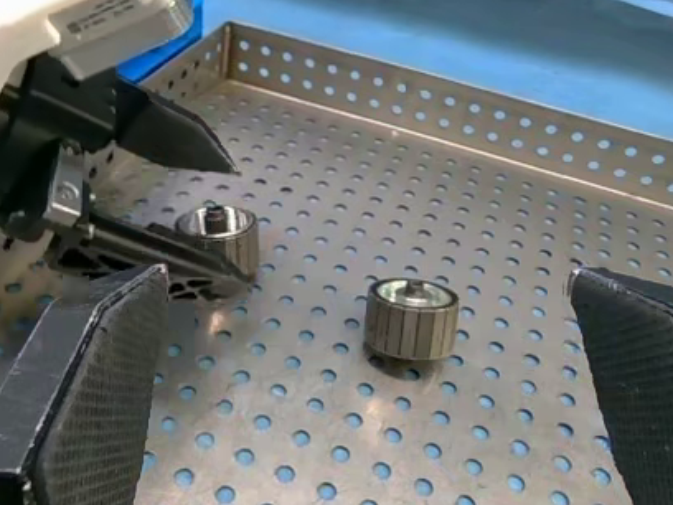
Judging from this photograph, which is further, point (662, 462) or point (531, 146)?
point (531, 146)

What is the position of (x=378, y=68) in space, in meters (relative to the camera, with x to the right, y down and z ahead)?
(0.025, -0.112, 0.393)

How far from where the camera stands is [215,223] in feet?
0.90

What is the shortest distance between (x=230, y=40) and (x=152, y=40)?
24.3 cm

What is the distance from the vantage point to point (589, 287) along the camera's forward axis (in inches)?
4.01

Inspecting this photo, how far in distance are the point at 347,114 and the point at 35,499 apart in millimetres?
370

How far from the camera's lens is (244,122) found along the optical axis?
0.39 m

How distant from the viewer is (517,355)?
27.5 centimetres

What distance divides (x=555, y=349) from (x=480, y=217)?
0.09 m

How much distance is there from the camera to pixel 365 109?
40.6 cm

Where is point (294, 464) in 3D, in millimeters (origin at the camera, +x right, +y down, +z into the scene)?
(-15, 72, 223)

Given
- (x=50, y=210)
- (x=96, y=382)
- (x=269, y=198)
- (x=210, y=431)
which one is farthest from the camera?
(x=269, y=198)

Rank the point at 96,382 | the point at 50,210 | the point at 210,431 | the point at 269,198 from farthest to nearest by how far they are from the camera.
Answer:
1. the point at 269,198
2. the point at 210,431
3. the point at 50,210
4. the point at 96,382

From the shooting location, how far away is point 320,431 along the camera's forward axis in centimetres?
23.4

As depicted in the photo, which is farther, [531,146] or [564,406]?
[531,146]

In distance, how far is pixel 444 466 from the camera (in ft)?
0.76

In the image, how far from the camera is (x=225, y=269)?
9.93 inches

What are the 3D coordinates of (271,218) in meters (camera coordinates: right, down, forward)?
(-0.032, -0.017, 0.319)

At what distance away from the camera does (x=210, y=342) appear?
0.838 ft

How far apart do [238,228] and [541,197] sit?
0.596 feet

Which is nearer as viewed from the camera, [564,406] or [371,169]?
[564,406]

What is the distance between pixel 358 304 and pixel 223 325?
60 millimetres

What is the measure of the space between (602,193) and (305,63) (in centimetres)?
19.4
